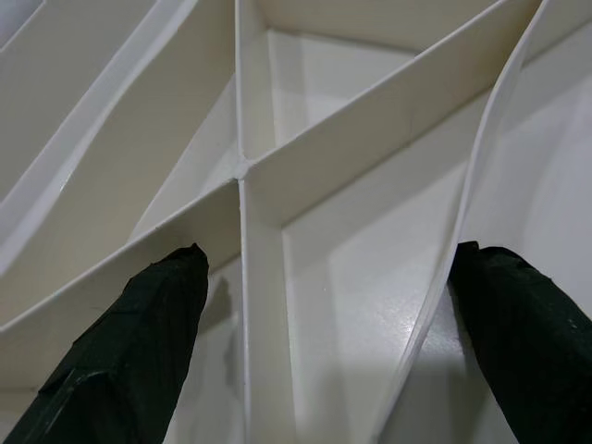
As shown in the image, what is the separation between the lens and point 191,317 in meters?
0.090

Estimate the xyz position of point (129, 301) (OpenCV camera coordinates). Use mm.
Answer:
(-32, 16, 72)

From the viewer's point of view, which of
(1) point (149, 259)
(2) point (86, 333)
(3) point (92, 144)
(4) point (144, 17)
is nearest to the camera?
(2) point (86, 333)

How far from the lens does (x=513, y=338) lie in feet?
0.233

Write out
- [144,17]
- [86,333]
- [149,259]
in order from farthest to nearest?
[144,17]
[149,259]
[86,333]

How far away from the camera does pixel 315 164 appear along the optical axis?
104mm

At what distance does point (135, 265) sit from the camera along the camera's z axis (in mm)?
96

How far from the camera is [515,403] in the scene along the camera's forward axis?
7.1 cm

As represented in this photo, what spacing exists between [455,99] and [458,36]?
2.7 cm

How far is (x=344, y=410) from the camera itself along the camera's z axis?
0.339 feet

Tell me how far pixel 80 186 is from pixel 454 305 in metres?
0.134

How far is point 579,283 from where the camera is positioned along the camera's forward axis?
0.331 feet

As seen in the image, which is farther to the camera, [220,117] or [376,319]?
[220,117]

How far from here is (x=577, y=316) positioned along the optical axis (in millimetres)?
63

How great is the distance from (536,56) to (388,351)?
11.5 cm

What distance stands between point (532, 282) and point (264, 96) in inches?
4.46

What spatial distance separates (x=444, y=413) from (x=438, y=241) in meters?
0.049

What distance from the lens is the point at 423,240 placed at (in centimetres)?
11.9

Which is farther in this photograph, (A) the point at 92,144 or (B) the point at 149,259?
(A) the point at 92,144

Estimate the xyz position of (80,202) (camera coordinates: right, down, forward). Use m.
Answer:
(-0.081, -0.007, 0.137)

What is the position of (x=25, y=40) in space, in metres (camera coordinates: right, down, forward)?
(-0.132, -0.087, 0.179)

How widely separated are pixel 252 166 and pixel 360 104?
3.1cm

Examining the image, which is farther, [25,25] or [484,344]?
[25,25]
